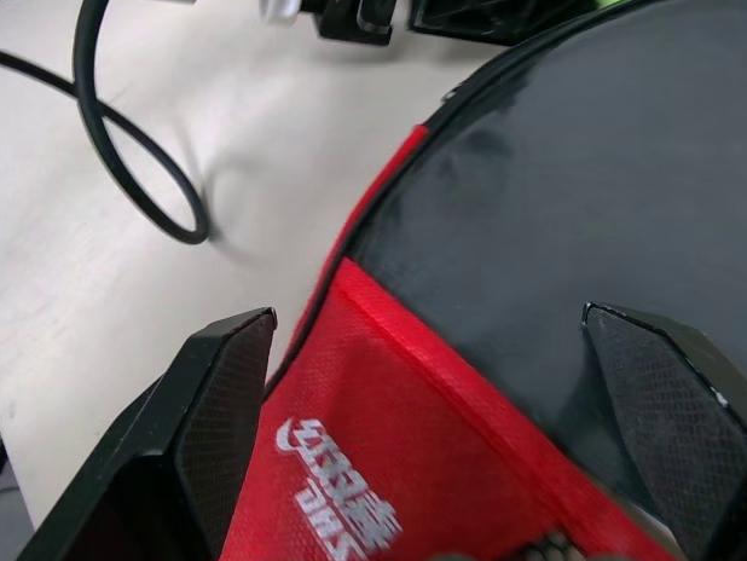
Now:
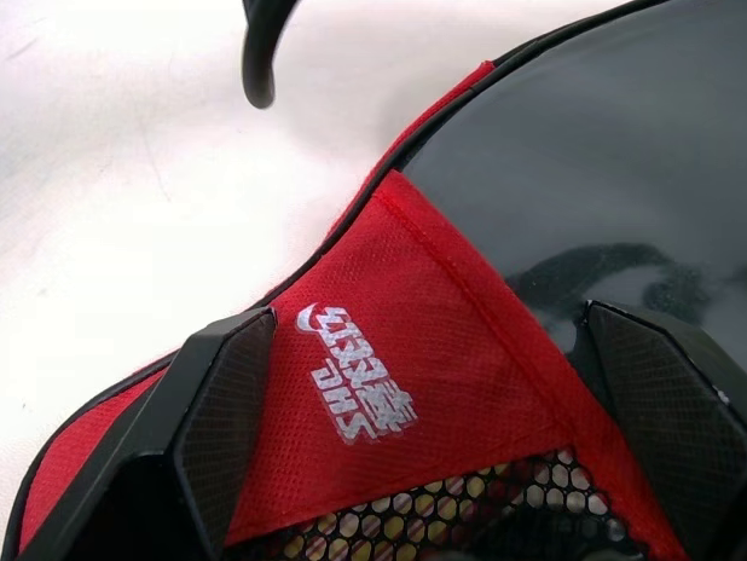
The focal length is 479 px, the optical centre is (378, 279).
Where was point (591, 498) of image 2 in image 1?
out of view
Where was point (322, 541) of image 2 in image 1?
out of view
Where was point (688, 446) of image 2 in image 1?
on the gripper
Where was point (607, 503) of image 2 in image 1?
out of view
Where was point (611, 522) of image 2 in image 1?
out of view
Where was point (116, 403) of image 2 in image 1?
hidden
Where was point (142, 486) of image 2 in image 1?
on the gripper
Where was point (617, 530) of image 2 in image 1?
out of view
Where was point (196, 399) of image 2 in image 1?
on the gripper
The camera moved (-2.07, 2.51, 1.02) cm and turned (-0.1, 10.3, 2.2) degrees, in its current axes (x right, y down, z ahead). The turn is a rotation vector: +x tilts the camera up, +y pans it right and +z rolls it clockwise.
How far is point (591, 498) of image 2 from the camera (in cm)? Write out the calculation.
Match in image 1: out of view, so can't triangulate
Depth ≈ 8.2 cm
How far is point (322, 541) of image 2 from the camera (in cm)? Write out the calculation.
Match in image 1: out of view, so can't triangulate
Depth ≈ 8.2 cm
